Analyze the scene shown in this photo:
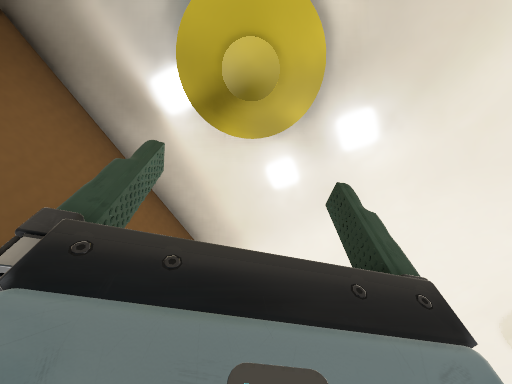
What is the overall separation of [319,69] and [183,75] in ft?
0.29

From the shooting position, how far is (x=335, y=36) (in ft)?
0.56

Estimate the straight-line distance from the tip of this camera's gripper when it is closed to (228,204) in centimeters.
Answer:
10.8

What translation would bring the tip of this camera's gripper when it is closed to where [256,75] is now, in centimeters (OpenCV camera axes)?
(0.3, -5.9, -1.4)

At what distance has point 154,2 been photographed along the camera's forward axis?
160 mm

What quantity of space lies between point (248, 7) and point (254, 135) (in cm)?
7.5

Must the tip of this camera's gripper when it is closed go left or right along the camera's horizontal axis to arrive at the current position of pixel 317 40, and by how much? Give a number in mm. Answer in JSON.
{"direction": "right", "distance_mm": 40}

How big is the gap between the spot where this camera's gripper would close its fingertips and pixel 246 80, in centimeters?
5.8

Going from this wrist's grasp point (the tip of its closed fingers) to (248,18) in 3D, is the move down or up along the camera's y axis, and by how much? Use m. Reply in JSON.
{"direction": "up", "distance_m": 0.087}

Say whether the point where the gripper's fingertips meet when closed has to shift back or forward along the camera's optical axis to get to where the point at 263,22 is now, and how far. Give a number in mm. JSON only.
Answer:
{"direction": "back", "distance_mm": 21}

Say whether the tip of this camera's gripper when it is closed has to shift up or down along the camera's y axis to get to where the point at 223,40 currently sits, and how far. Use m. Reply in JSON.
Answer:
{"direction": "up", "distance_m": 0.077}

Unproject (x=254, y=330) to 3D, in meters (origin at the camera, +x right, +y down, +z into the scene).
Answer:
(0.000, 0.028, 0.048)

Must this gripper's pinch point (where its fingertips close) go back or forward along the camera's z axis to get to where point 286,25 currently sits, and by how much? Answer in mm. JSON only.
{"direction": "back", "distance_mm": 18}

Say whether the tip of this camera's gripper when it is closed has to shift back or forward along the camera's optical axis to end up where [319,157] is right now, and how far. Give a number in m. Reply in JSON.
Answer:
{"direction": "forward", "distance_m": 0.071}

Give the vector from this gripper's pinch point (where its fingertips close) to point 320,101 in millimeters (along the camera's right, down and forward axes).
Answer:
(57, -65, 43)

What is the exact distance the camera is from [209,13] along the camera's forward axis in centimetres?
13.3

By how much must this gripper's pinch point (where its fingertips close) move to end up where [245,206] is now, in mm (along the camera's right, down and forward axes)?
(-9, 26, 104)

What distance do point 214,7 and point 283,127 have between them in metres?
0.08

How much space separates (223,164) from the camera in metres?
0.23

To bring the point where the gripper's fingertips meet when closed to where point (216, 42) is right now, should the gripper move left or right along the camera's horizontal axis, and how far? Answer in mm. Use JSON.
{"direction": "left", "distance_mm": 20}
